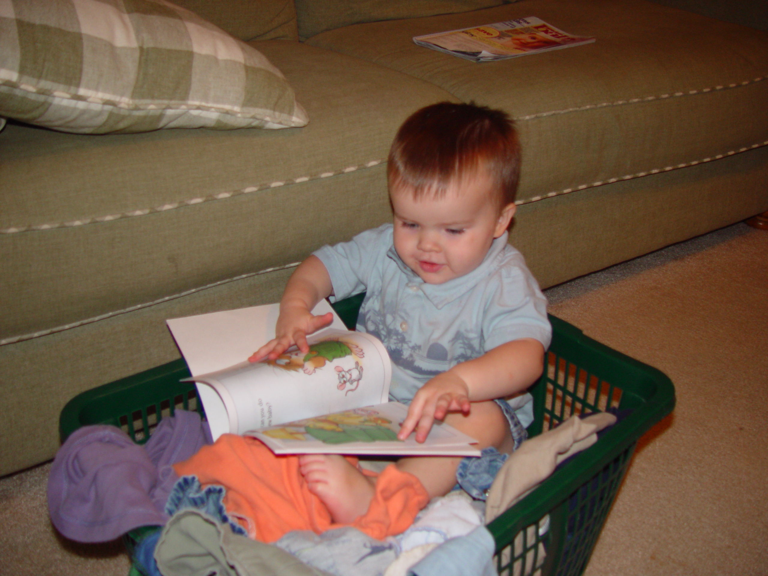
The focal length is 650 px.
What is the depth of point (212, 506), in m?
0.559
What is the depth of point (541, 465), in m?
0.597
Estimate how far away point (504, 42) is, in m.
1.255
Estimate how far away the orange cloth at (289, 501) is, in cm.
62.4
